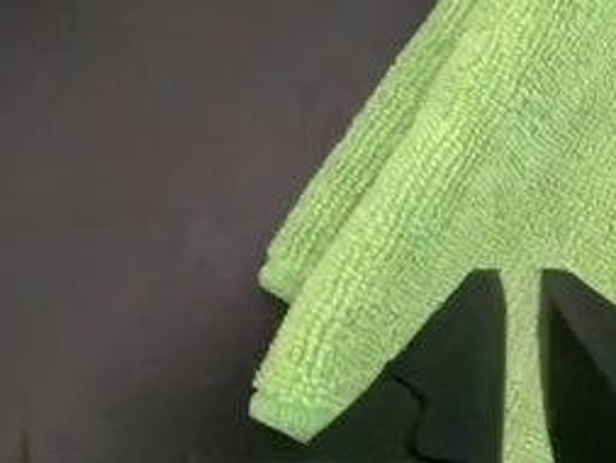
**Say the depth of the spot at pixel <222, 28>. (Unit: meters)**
0.192 m, roughly.

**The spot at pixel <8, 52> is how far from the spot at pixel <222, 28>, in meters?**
roughly 0.048 m

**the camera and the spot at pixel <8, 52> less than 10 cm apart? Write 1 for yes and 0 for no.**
0

